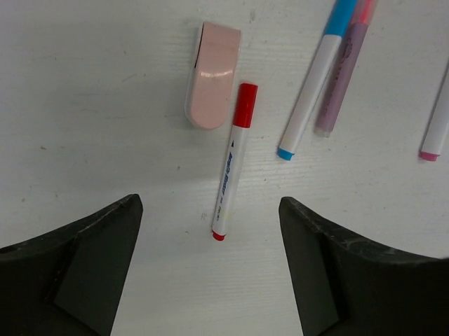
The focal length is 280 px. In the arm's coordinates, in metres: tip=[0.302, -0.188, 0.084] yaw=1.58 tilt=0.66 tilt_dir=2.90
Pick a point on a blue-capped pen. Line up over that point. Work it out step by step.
Blue-capped pen: pixel (316, 80)
Spot straight below the gripper: (197, 172)
Gap right in the picture: about 0.086 m
Gap up in the picture: about 0.067 m
Picture right, in the arm's axes = (cos(yaw), sin(yaw)) = (cos(1.58), sin(1.58)) = (-0.009, 1.000)
Picture up, in the arm's axes = (-sin(yaw), cos(yaw)) = (-1.000, -0.009)
Move = gap right * picture right + gap up * picture up = 0.086 * (-0.009, 1.000) + 0.067 * (-1.000, -0.009) = (-0.068, 0.085) m
Target = tip + move = (0.302, -0.188) + (-0.068, 0.085) = (0.234, -0.103) m
Distance to move = sqrt((-0.068)^2 + 0.085^2) = 0.109 m
Lined up before the move (within 0.02 m)? 0.109 >= 0.02, so no
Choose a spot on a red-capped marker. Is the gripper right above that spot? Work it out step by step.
Red-capped marker: pixel (233, 159)
Spot straight below the gripper: (197, 172)
Gap right in the picture: about 0.027 m
Gap up in the picture: about 0.011 m
Picture right, in the arm's axes = (cos(yaw), sin(yaw)) = (cos(1.58), sin(1.58)) = (-0.009, 1.000)
Picture up, in the arm's axes = (-sin(yaw), cos(yaw)) = (-1.000, -0.009)
Move = gap right * picture right + gap up * picture up = 0.027 * (-0.009, 1.000) + 0.011 * (-1.000, -0.009) = (-0.011, 0.027) m
Target = tip + move = (0.302, -0.188) + (-0.011, 0.027) = (0.291, -0.161) m
Distance to move = sqrt((-0.011)^2 + 0.027^2) = 0.029 m
Lined up (within 0.02 m)? 0.029 >= 0.02, so no
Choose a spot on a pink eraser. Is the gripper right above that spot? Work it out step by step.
Pink eraser: pixel (212, 73)
Spot straight below the gripper: (197, 172)
Gap right in the picture: about 0.007 m
Gap up in the picture: about 0.068 m
Picture right, in the arm's axes = (cos(yaw), sin(yaw)) = (cos(1.58), sin(1.58)) = (-0.009, 1.000)
Picture up, in the arm's axes = (-sin(yaw), cos(yaw)) = (-1.000, -0.009)
Move = gap right * picture right + gap up * picture up = 0.007 * (-0.009, 1.000) + 0.068 * (-1.000, -0.009) = (-0.068, 0.006) m
Target = tip + move = (0.302, -0.188) + (-0.068, 0.006) = (0.234, -0.182) m
Distance to move = sqrt((-0.068)^2 + 0.006^2) = 0.068 m
Lined up (within 0.02 m)? 0.068 >= 0.02, so no
